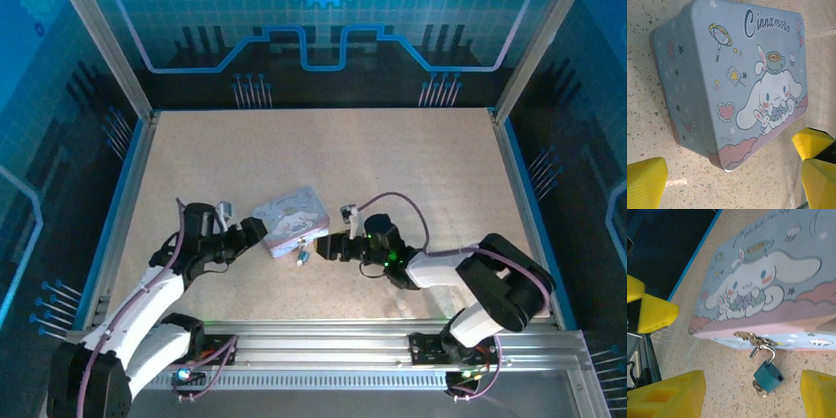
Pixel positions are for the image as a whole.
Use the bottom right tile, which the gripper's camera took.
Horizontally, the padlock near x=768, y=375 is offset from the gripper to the right.
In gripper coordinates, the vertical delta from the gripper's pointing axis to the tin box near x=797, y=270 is 49 millimeters up.
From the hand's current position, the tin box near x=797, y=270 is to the right.
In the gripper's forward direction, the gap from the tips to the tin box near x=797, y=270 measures 47 millimeters.
